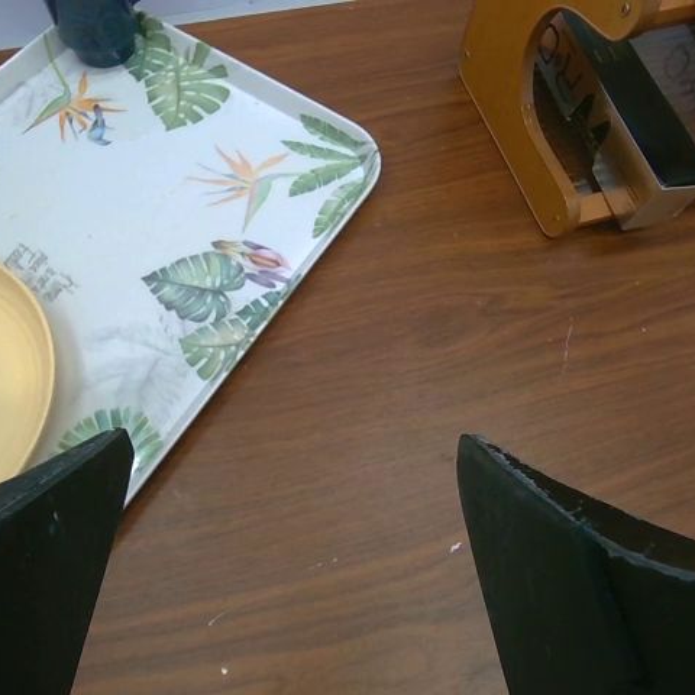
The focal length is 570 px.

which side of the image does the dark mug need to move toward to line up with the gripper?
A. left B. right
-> B
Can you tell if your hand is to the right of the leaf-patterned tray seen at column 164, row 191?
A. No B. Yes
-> B
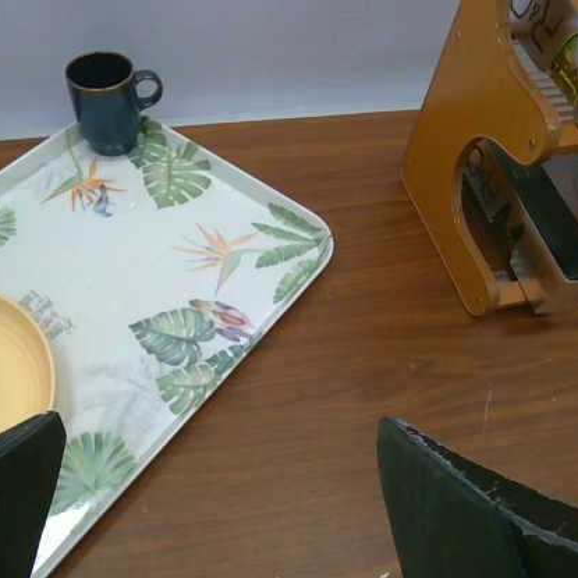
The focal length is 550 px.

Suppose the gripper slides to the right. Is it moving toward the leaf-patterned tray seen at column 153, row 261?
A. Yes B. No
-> B
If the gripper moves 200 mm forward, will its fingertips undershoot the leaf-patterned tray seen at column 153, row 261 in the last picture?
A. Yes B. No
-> A
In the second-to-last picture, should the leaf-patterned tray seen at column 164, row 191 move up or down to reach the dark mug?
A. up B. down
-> A
